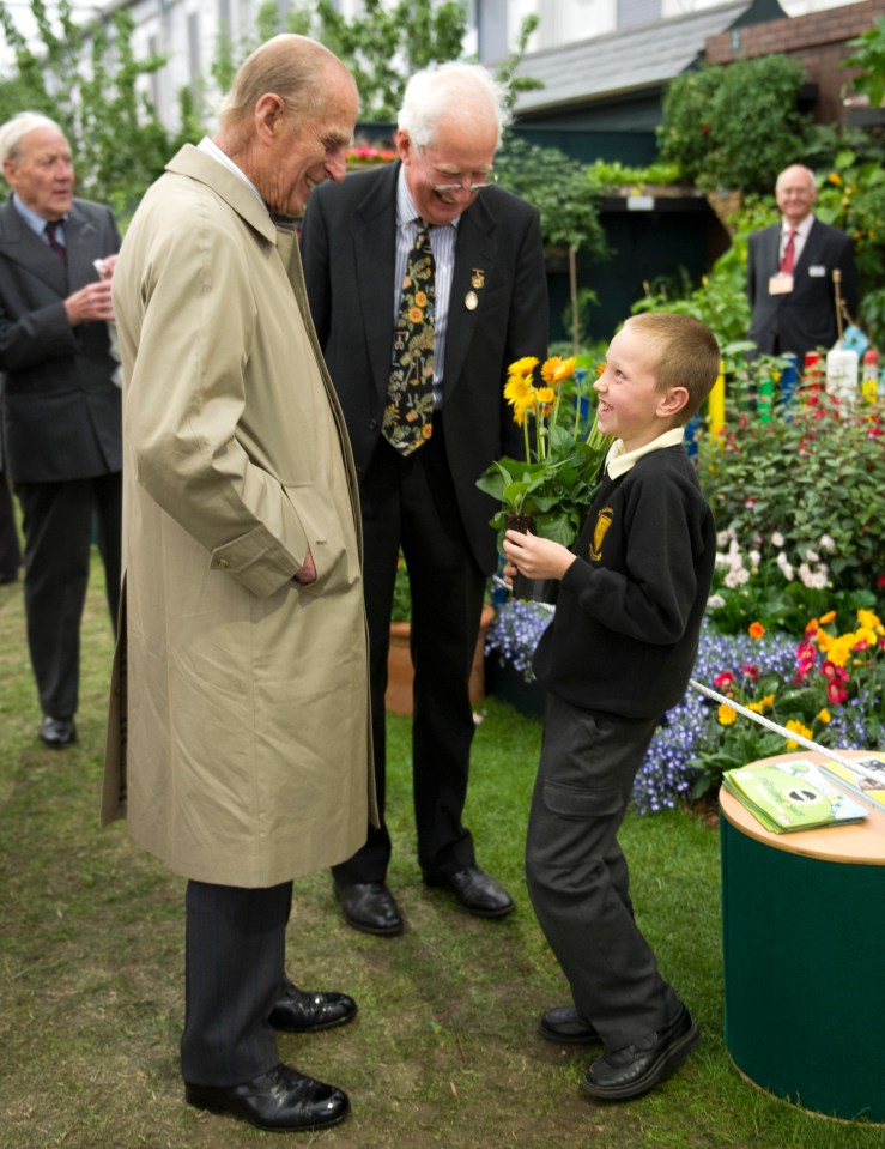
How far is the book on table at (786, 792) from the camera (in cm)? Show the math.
Endpoints: (724, 773), (867, 815)
True span ≈ 29.7 cm
Span in pixels = √((867 − 724)² + (815 − 773)²) = 149 px
Focal length ≈ 1260 px
Depth = focal length × true span / span in pixels = 1260 × 29.7 / 149 = 251.2 cm
